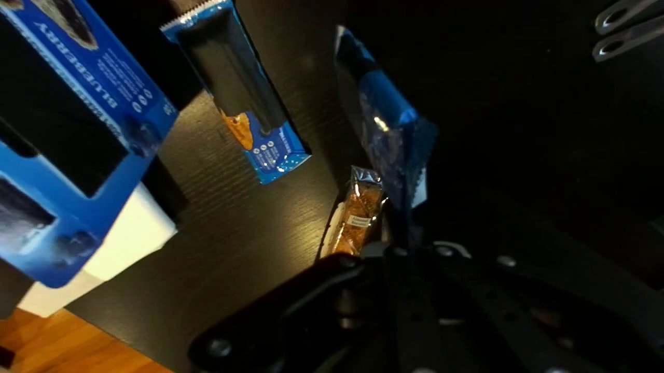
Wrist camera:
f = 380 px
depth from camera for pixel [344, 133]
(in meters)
0.321 m.

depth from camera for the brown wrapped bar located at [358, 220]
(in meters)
0.351 m.

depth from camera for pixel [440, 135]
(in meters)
0.337 m.

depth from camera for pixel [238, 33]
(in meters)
0.262 m.

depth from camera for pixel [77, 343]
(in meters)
1.507 m.

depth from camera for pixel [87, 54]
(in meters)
0.213 m.

